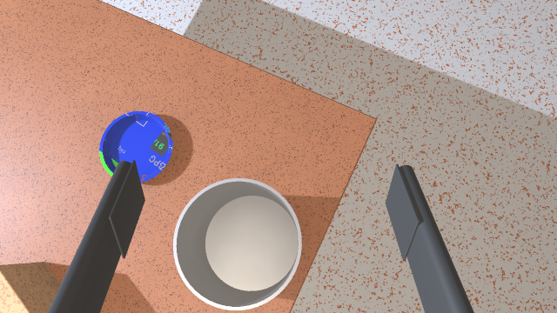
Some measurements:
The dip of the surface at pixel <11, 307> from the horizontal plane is 0 deg.
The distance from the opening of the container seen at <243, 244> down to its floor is 130mm.
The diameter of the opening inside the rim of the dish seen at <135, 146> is 95mm.
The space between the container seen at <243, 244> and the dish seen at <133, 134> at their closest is 91mm.
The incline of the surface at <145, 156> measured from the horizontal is 0 deg.
